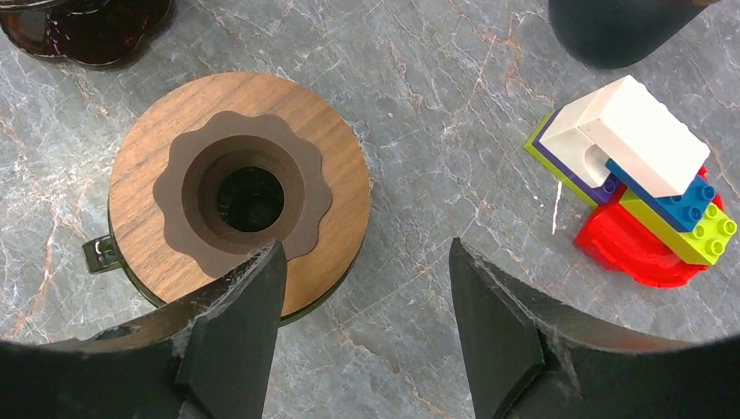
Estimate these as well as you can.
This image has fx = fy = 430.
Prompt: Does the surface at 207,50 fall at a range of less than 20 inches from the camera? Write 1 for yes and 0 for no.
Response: 1

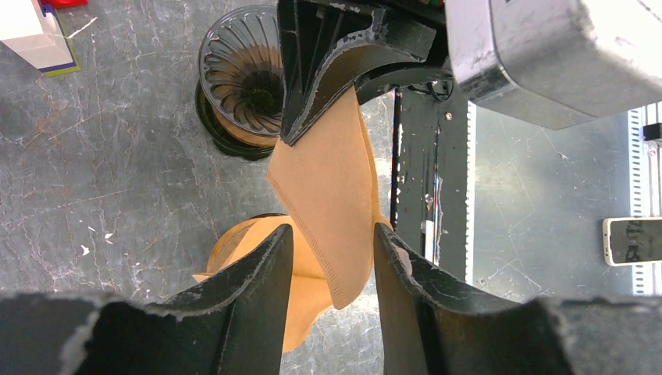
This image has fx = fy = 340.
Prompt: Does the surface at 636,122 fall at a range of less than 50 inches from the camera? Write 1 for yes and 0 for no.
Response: 1

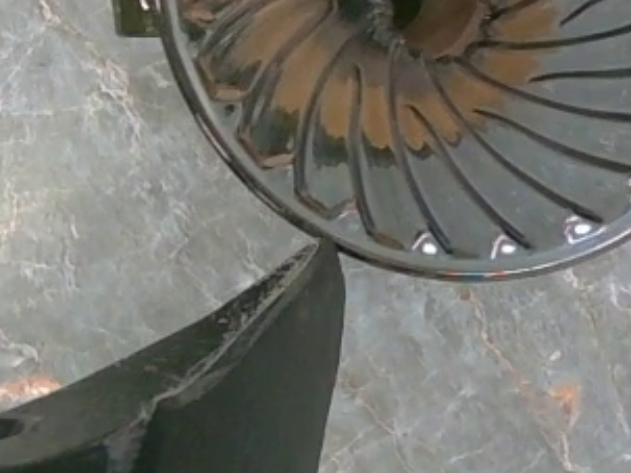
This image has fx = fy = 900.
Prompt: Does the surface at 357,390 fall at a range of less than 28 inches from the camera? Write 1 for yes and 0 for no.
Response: 1

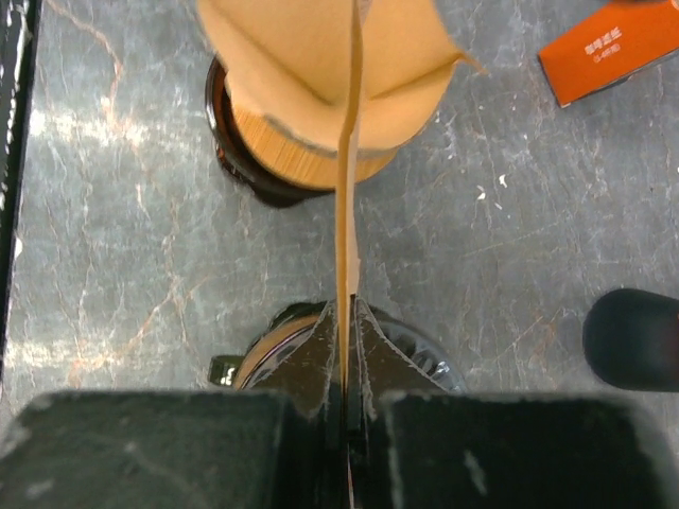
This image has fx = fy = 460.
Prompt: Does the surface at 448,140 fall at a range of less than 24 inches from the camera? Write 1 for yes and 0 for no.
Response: 1

